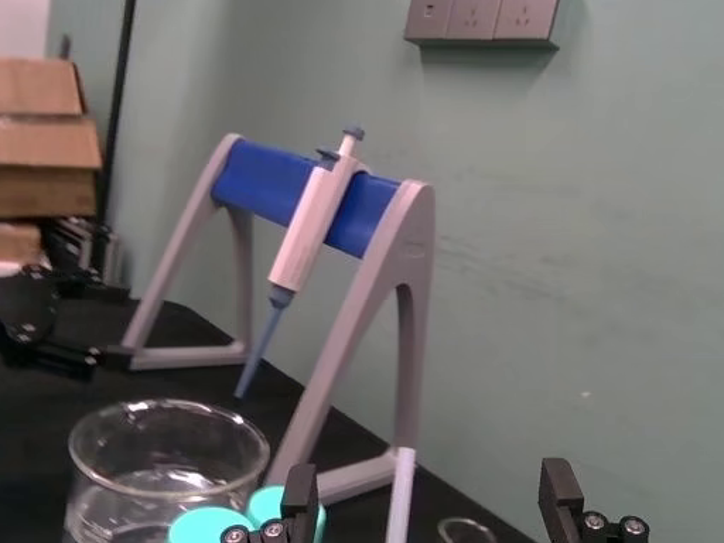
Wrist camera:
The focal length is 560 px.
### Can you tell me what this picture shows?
A pipette hangs on a grey and blue stand beside a clear glass container and some teal-topped items, with cardboard boxes in the background and dark gripper fingers at the bottom edge.

### Which of the rod located at (398, 526) and the spot at pixel (135, 283) is the camera farther from? Reply in plain English.
The spot at pixel (135, 283) sits farther back.

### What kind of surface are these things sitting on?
They are on a black tabletop next to a pale green wall.

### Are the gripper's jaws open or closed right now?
The gripper is open, with a wide gap between its two dark fingers.

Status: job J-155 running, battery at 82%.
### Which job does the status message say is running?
Job J-155

